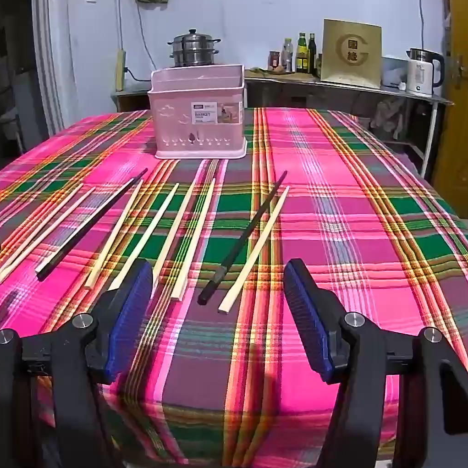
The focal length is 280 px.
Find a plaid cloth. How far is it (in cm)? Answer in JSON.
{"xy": [216, 388], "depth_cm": 13.5}
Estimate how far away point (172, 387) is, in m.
0.14
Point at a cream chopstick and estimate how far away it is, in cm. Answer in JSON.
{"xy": [234, 291], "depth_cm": 19.9}
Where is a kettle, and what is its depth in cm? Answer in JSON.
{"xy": [420, 80], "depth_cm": 100.3}
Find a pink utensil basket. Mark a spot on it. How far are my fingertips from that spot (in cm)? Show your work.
Where the fingertips would meet: pixel (218, 271), depth ≈ 12.9 cm
Pink utensil basket: pixel (195, 102), depth ≈ 39.8 cm
Forward = object depth − fingertip depth = 39.8 − 12.9 = 26.9 cm
Right of the fingertips ≈ -3.0 cm
Down from the fingertips ≈ -17.0 cm
Straight-line distance = √(forward² + right² + down²) = √(26.9² + (-3.0)² + (-17.0)²) = 32.0 cm
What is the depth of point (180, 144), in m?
0.44
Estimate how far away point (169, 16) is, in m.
1.60
